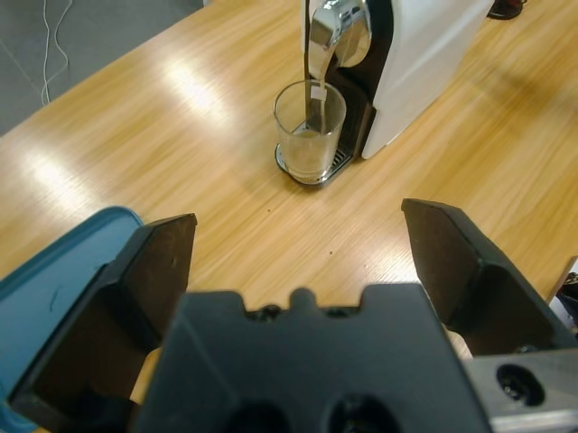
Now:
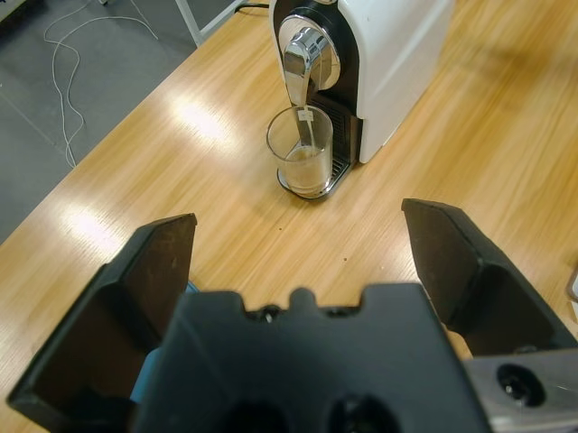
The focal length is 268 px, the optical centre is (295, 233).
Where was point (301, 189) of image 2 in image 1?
[298, 173]
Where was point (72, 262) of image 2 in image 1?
[30, 206]
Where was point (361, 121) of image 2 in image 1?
[375, 111]
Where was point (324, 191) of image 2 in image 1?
[321, 180]
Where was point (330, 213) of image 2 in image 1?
[322, 203]
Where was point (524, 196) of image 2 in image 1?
[511, 220]
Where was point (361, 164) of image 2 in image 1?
[362, 159]
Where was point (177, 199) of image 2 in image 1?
[160, 158]
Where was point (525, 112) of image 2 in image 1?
[525, 140]
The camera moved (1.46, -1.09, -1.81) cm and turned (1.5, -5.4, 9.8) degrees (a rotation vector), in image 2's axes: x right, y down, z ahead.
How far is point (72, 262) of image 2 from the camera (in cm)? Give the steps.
In image 1: (30, 206)
Lens distortion: small
Corrected for the turn = (30, 206) rotated by (-1.5, 5.4, -9.8) degrees = (76, 255)
Disparity in y = 255 - 262 = -7 px, too small to triangulate
Estimated depth ~ 39.8 cm
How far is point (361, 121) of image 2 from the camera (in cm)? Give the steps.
In image 1: (375, 111)
Lens distortion: small
Corrected for the turn = (375, 111) rotated by (-1.5, 5.4, -9.8) degrees = (380, 102)
Disparity in x = 380 - 361 = 19 px
Pixels from centre = 380 - 295 = 85 px
Depth = (focal length * move right - pixels from centre * move ahead) / disparity = (268 * 1.46 - 85 * (-1.81)) / 19 = (391.28 - (-153.85)) / 19 = 545.13 / 19 = 28.7 cm
